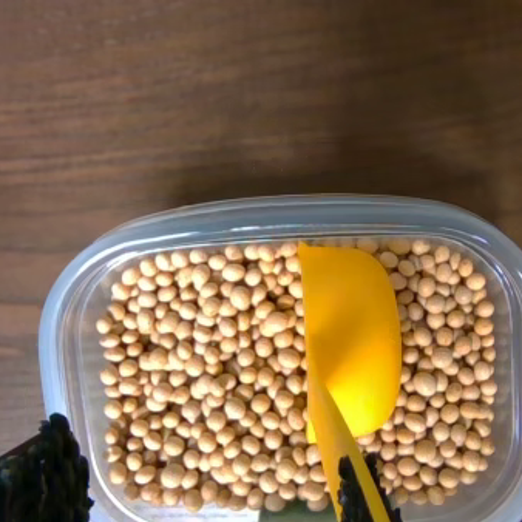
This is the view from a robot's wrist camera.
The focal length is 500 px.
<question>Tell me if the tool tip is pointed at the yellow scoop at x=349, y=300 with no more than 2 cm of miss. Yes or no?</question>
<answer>Yes</answer>
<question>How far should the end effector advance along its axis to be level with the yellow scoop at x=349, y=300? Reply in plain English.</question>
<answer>The gripper's remaining advance to be level with the yellow scoop at x=349, y=300 is 0.061 m.</answer>
